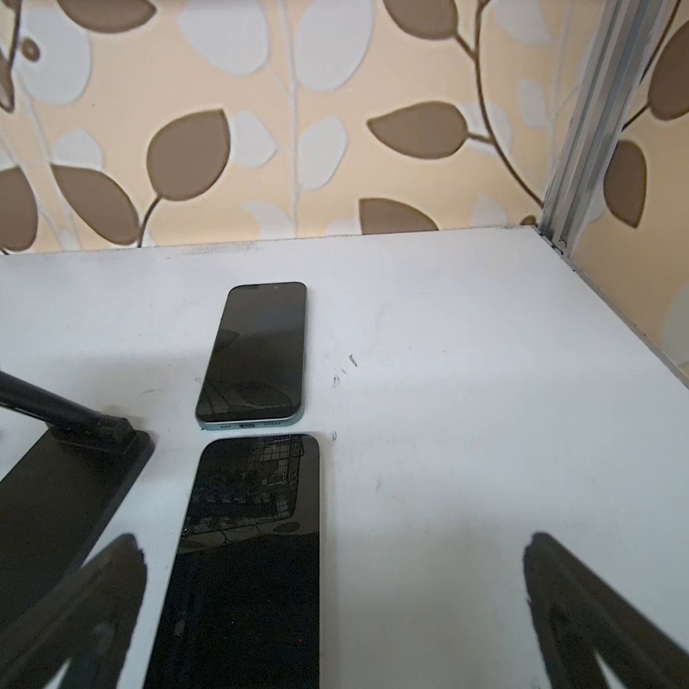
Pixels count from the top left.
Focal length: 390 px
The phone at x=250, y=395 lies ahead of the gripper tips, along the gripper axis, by 15.8 centimeters.
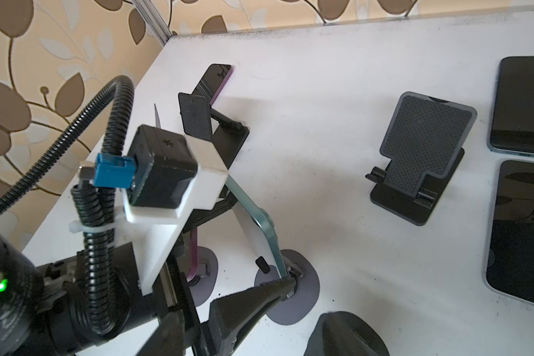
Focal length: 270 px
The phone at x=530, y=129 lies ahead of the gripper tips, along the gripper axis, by 25.3 centimeters.
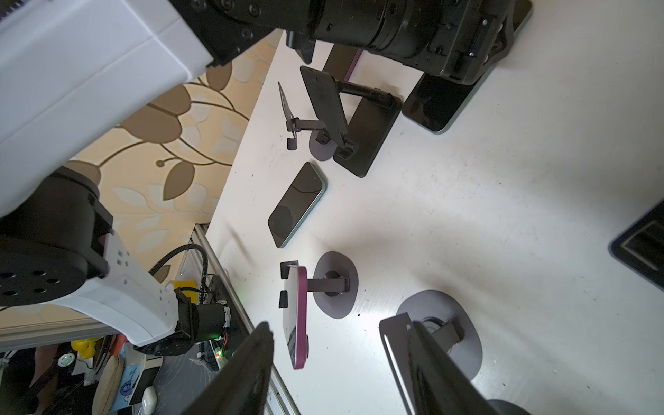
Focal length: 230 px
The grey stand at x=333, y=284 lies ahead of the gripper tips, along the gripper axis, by 17.0 centimeters.
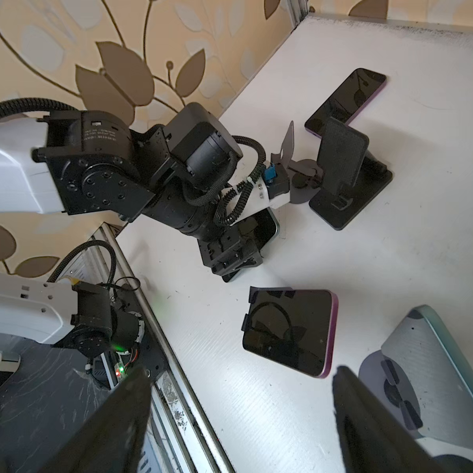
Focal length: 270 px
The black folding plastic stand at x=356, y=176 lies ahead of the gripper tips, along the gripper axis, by 27.2 centimeters.
